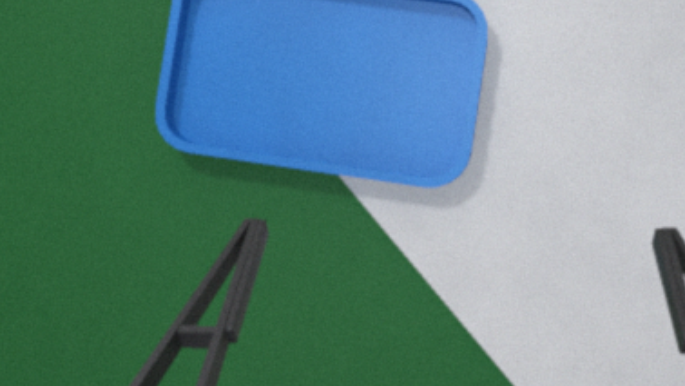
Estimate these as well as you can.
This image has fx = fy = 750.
Input: How far to go forward till I'm level with the point at (100, 17)? Answer in centimeters. A rough figure will do. Write numbers in words.
Output: Twenty-three centimetres.
Input: Please estimate the fingertips' distance from the tray at (323, 73). Answer in centimeters. A rough figure will do. Write numbers in words.
Output: Twenty-four centimetres.
Input: Does reaching the point at (100, 17) mean moving the hand left or right?
Output: Left.
Input: Quick one: lateral offset from the jaws to the point at (153, 209)? Answer in centimeters. A rough figure will do. Write numbers in words.
Output: Left by sixteen centimetres.
